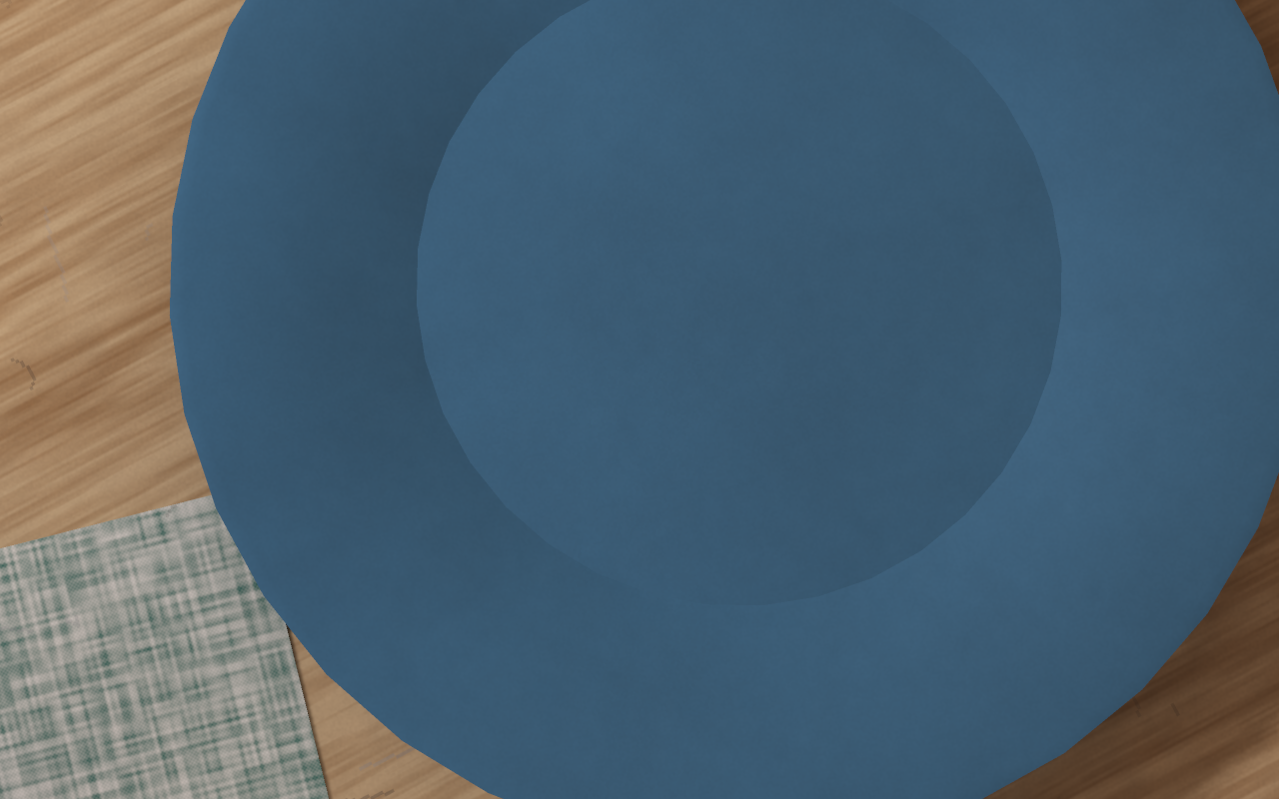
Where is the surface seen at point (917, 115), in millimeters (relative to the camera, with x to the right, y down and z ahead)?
(59, -61, 739)

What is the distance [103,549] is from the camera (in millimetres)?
737

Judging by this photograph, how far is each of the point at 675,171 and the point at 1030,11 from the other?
82mm

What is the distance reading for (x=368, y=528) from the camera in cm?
72.5

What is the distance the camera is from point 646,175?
0.738 meters

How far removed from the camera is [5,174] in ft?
2.436

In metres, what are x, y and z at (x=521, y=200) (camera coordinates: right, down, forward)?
(-0.025, -0.042, 0.738)

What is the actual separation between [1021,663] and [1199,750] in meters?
0.045

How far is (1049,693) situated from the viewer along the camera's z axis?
0.720 meters

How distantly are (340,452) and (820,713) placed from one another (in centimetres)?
11.4

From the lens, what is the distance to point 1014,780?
716 mm

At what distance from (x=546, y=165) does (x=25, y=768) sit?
0.169 metres

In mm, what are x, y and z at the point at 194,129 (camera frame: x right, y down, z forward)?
(-93, -57, 726)

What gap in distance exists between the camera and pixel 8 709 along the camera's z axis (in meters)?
0.734

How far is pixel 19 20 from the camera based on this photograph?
2.444 ft

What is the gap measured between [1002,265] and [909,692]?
3.67 inches

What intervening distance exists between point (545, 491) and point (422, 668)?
0.151 ft

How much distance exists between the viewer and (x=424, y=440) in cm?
73.2
